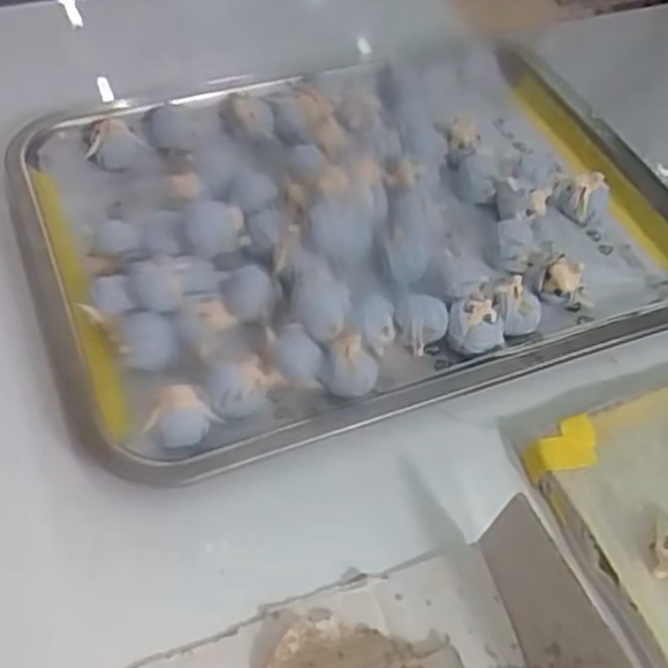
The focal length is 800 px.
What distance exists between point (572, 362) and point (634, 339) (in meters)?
0.04

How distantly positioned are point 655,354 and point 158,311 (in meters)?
0.25

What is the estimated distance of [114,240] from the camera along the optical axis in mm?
414

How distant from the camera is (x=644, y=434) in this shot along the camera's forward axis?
0.39 m

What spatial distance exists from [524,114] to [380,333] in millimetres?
218

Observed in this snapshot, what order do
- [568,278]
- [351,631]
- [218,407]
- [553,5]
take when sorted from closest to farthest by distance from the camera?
[351,631]
[218,407]
[568,278]
[553,5]

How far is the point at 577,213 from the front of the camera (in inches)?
18.37

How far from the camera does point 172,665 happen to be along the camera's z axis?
30.3cm

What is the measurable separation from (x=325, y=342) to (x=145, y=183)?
6.51 inches

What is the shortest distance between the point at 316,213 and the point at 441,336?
0.09 meters

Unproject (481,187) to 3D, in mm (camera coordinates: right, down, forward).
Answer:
(85, -85, 466)

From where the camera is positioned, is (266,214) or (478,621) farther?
(266,214)

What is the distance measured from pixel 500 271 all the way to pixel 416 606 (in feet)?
0.64

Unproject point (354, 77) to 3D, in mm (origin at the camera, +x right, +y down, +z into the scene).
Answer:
(13, -174, 546)

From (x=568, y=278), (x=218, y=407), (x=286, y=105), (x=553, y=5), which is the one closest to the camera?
(x=218, y=407)

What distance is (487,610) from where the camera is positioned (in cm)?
32.7

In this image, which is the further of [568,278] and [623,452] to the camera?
[568,278]

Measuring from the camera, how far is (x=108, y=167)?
468 millimetres

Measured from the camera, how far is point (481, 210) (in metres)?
0.48

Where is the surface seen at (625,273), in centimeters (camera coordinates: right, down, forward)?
(16.4, -3.4, 45.7)

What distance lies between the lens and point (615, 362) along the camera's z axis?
16.25 inches

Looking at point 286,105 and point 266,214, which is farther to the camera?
point 286,105

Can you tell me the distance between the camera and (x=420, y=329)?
0.39 m
